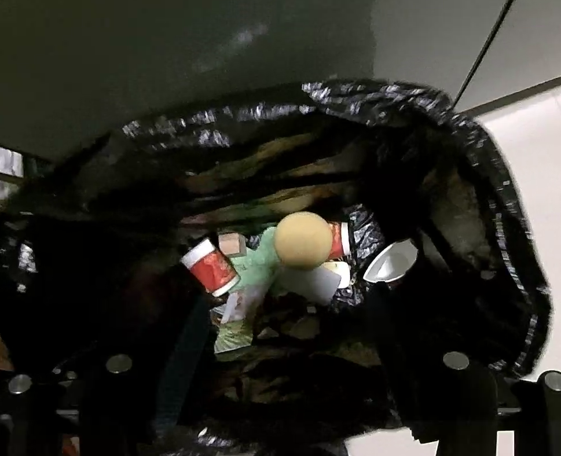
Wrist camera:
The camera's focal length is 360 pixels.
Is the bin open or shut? Open
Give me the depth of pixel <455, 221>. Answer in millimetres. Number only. 270
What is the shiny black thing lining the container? A plastic garbage bag
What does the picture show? A look down into a bin lined with a black plastic bag, with red and white cups, a round yellowish object, a green wrapper and other litter at the bottom.
